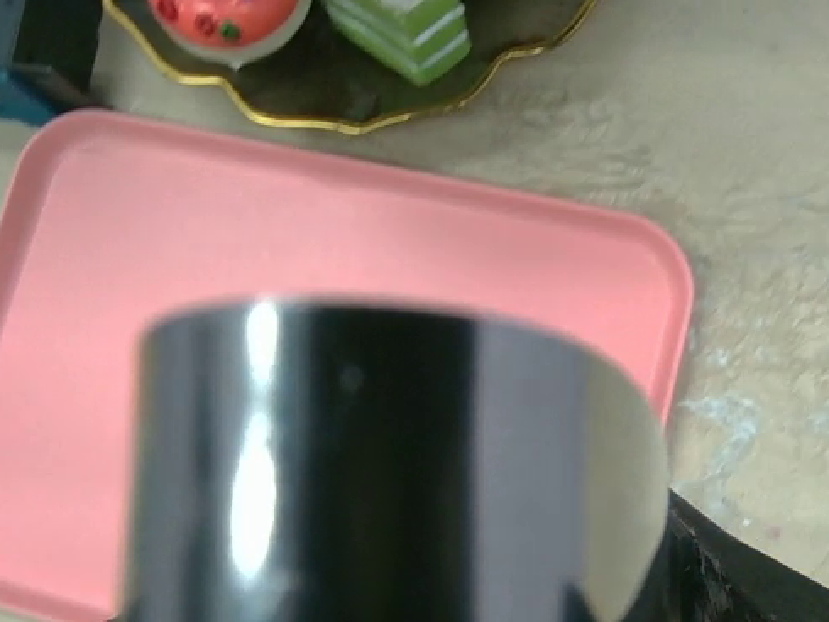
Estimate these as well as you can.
distance left right from fingers to the pink tray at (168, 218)?
Options: 15.3 centimetres to the left | 15.3 centimetres to the right
Answer: 15.3 centimetres to the left
Along the line the hand is pointing, how far ahead of the fingertips does the pink tray lie?
Options: 19.3 centimetres | 41.0 centimetres
Answer: 19.3 centimetres
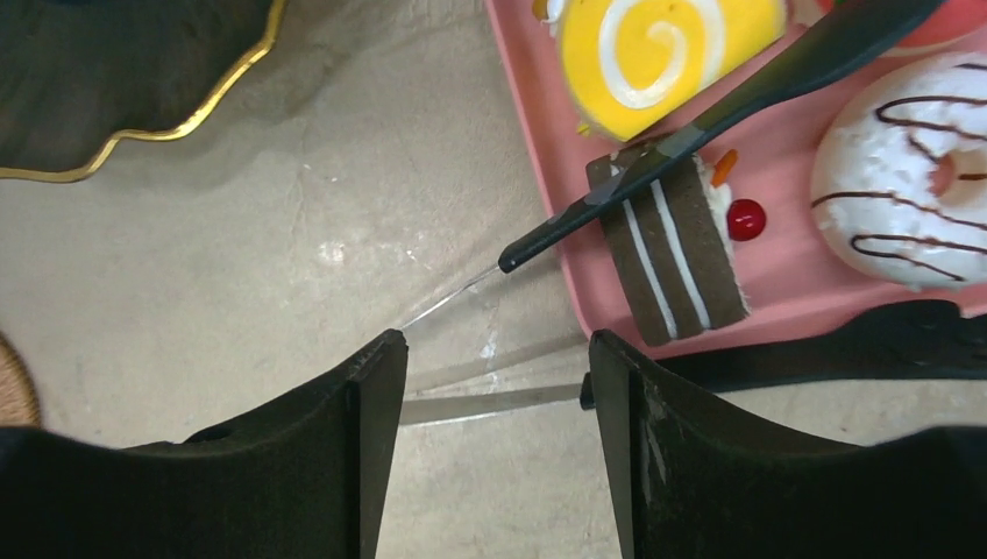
distance left right from fingers to the chocolate slice?
Options: 5.3 centimetres to the right | 5.3 centimetres to the left
Answer: 5.3 centimetres to the right
Along the line the hand is pointing, how far ahead of the fingertips does the chocolate slice lie?
Options: 1.4 centimetres | 0.7 centimetres | 6.4 centimetres | 3.0 centimetres
Answer: 3.0 centimetres
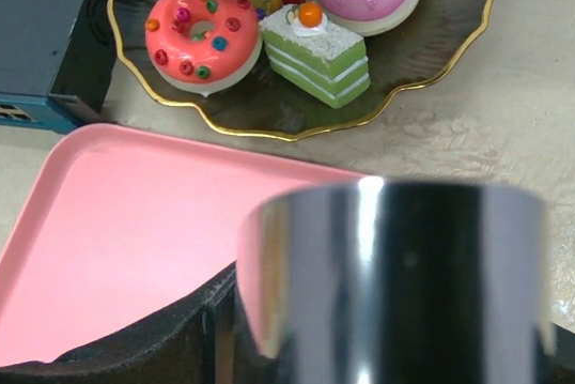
distance left right from fingers to the pink tray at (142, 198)?
Options: 12.7 centimetres to the left | 12.7 centimetres to the right
Answer: 12.7 centimetres to the left
Along the line the hand is pointing, how far ahead of the fingertips does the red donut lie?
Options: 16.3 centimetres | 54.5 centimetres | 29.8 centimetres | 8.9 centimetres
Answer: 16.3 centimetres
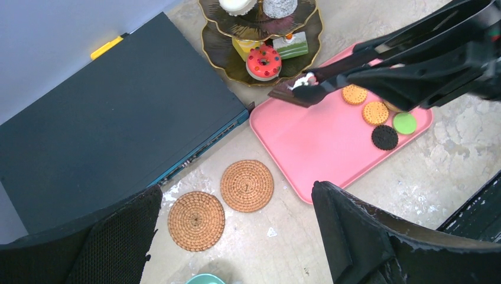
distance left right from fingers to the red doughnut?
Options: 2.6 centimetres to the right | 2.6 centimetres to the left
Answer: 2.6 centimetres to the right
Along the line the hand is pointing, how far ahead of the fingertips does the red doughnut lie?
Options: 35.6 centimetres | 16.4 centimetres
Answer: 35.6 centimetres
